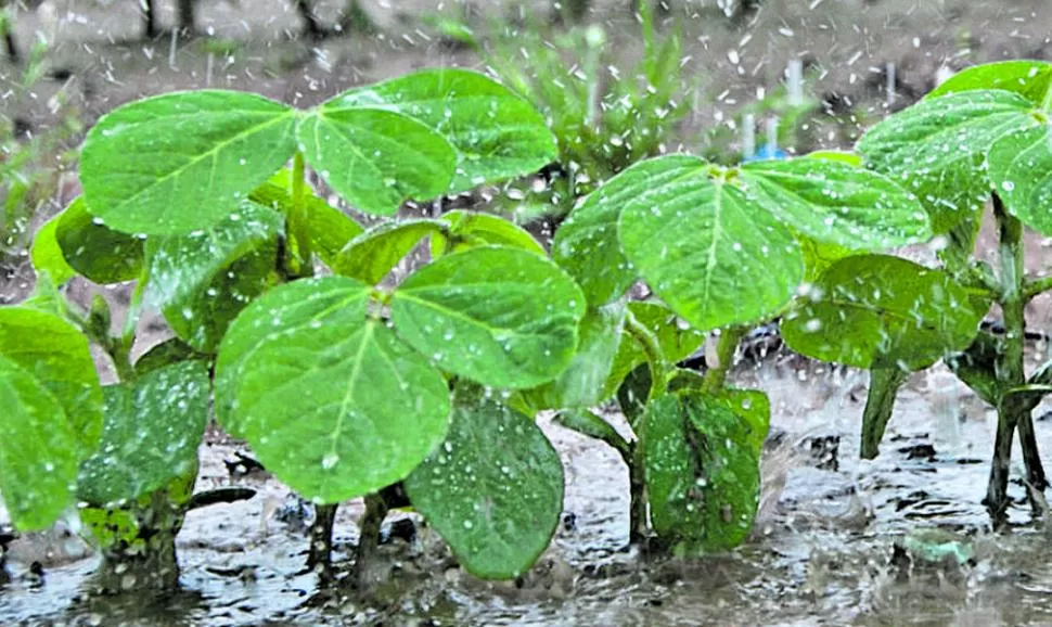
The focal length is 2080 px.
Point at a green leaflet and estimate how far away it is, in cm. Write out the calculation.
Pixel: (465, 122)
Endpoints: (342, 93), (554, 156)
Apparent size = √((554 - 342)² + (156 - 93)²) = 221 px
Actual size ≈ 5.5 cm
Distance = focal length × actual size / apparent size = 2080 × 5.5 / 221 = 51.8 cm
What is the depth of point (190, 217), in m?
0.482
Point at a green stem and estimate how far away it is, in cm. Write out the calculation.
Pixel: (723, 359)
Endpoints: (708, 393), (738, 327)
Apparent size = √((738 - 708)² + (393 - 327)²) = 72 px
Actual size ≈ 1.9 cm
Distance = focal length × actual size / apparent size = 2080 × 1.9 / 72 = 54.9 cm
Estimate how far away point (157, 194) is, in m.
0.485
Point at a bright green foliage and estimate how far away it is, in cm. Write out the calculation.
Pixel: (329, 392)
Endpoints: (238, 318), (418, 463)
Apparent size = √((418 - 238)² + (463 - 318)²) = 231 px
Actual size ≈ 5.1 cm
Distance = focal length × actual size / apparent size = 2080 × 5.1 / 231 = 45.9 cm
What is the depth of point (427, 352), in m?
0.464
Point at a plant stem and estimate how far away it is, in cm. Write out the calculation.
Pixel: (1012, 370)
Endpoints: (996, 194), (1002, 523)
Apparent size = √((1002 - 996)² + (523 - 194)²) = 329 px
Actual size ≈ 8.9 cm
Distance = focal length × actual size / apparent size = 2080 × 8.9 / 329 = 56.3 cm
